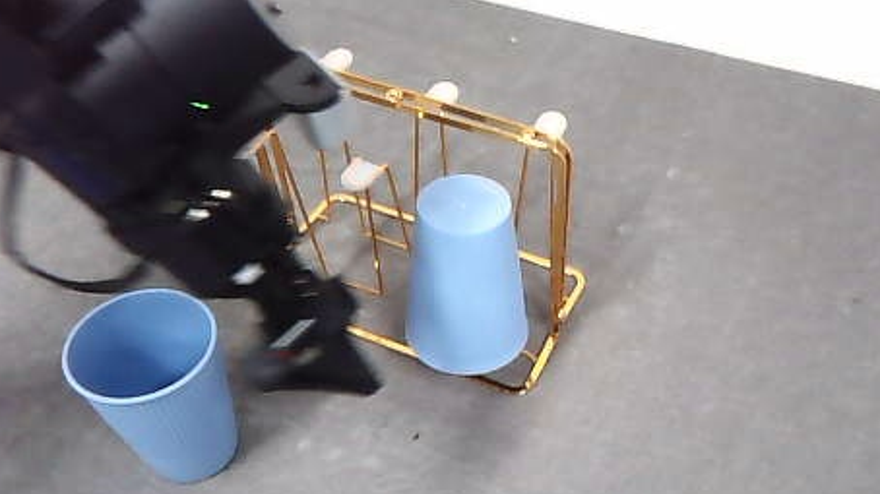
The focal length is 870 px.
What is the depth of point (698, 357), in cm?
62.2
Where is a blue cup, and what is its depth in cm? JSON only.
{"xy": [144, 357], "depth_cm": 54.0}
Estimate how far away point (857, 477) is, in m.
0.563
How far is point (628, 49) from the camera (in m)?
0.852
